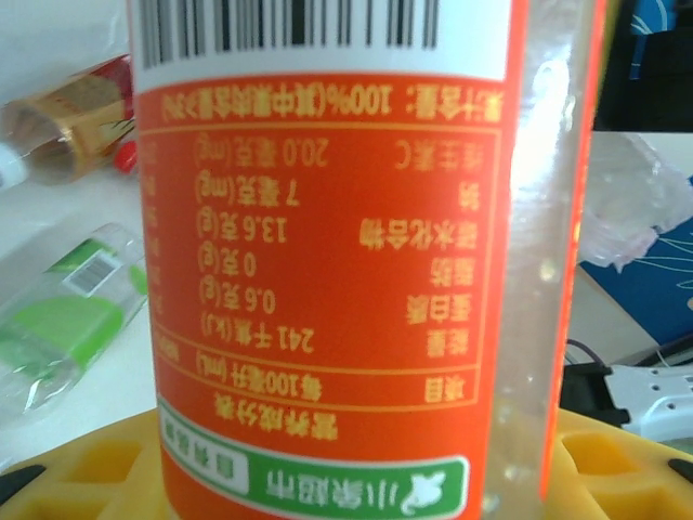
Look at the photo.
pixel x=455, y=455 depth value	5 centimeters.
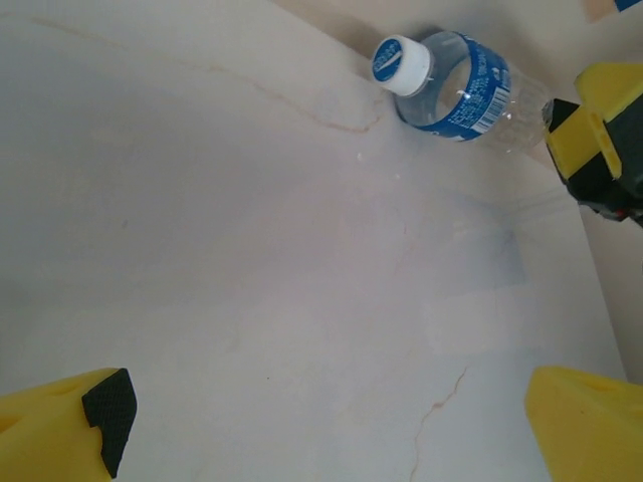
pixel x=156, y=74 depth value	15 centimeters.
